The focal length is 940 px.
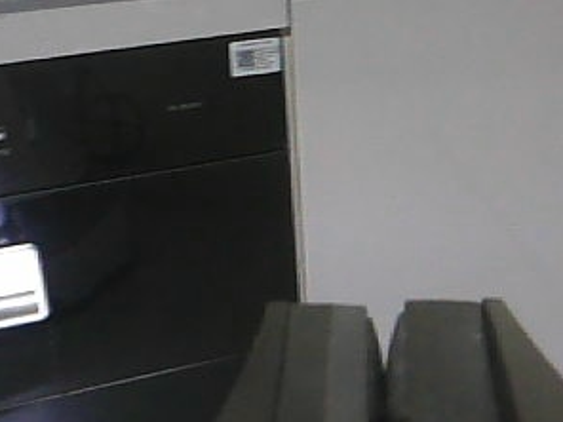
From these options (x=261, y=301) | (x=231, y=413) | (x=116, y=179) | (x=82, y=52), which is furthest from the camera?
(x=261, y=301)

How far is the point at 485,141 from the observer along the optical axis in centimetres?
84.7

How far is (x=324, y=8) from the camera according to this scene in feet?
2.454

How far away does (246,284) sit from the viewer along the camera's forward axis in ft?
2.848

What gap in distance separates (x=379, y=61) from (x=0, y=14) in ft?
0.972

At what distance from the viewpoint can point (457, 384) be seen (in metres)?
0.098

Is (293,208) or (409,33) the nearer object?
(409,33)

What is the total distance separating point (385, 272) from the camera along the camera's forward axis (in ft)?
2.941

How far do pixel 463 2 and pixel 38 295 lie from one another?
1.420ft

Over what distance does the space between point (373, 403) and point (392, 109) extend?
72.4cm

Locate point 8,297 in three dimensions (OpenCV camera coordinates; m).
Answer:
(-0.223, 0.070, 0.823)

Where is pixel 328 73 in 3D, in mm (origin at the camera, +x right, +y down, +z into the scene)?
(39, -115, 779)

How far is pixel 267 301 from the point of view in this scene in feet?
2.879

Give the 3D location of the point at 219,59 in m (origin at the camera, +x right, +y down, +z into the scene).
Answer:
(-0.049, -0.121, 0.753)

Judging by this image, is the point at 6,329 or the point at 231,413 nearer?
the point at 231,413

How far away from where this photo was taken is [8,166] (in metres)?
0.764

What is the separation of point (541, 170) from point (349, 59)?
0.233m

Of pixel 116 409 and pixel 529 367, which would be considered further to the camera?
pixel 116 409

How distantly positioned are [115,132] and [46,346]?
0.692 feet

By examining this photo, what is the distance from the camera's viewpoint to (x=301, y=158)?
0.815 m

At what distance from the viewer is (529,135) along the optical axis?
2.802 feet

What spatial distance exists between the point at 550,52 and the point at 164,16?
0.341 m

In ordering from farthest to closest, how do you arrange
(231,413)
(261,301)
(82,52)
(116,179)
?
(261,301) > (116,179) > (82,52) > (231,413)
